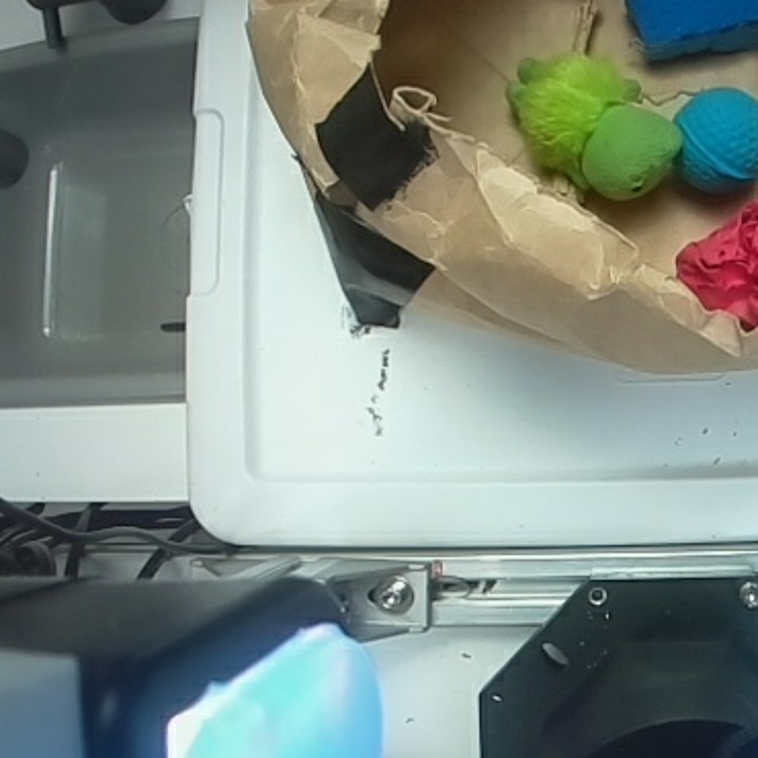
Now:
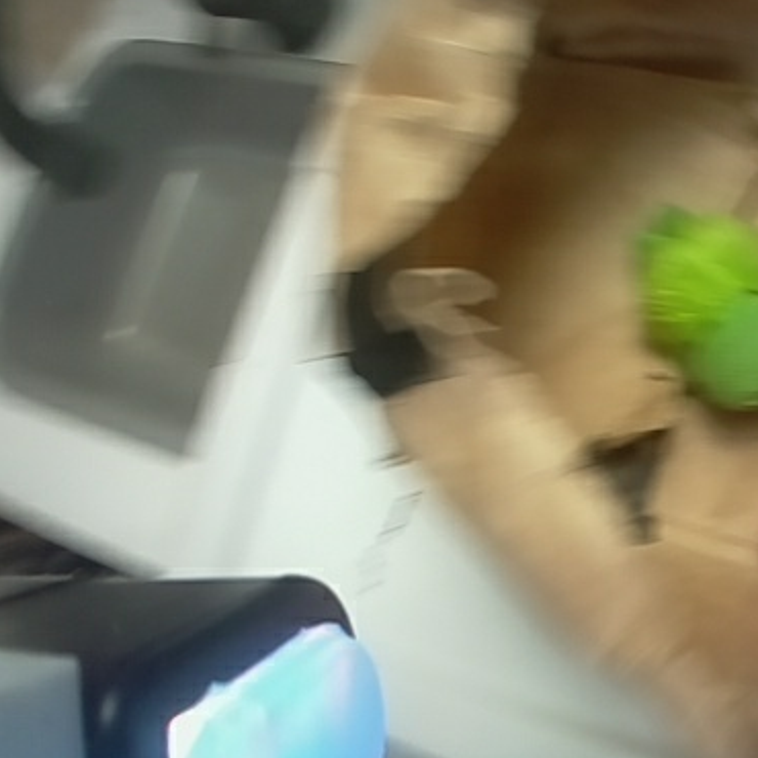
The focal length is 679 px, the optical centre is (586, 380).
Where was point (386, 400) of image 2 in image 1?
[379, 209]
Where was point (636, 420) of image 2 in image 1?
hidden
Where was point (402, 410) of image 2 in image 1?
[398, 205]
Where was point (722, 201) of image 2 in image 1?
[564, 49]
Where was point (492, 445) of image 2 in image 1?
[476, 195]
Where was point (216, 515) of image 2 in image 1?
[214, 429]
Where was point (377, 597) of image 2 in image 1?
[381, 442]
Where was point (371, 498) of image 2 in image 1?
[349, 369]
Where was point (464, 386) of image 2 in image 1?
[444, 161]
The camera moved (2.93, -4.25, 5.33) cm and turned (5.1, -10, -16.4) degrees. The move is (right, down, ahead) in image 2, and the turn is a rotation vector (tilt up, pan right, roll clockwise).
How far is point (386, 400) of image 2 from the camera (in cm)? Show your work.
In image 1: (379, 209)
Lens distortion: small
With the camera's turn undone = (379, 209) rotated by (-5.1, 10, 16.4) degrees = (549, 243)
Parallax in x = 549 - 386 = 163 px
Pixels from centre = 549 - 586 = -37 px
Depth = (focal length * move right - pixels from centre * move ahead) / parallax = (679 * 2.93 - (-37) * 5.33) / 163 = (1989.47 - (-197.21)) / 163 = 2186.68 / 163 = 13.4 cm
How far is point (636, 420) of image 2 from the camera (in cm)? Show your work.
In image 1: hidden, so can't triangulate
Depth by eye: about 21.5 cm
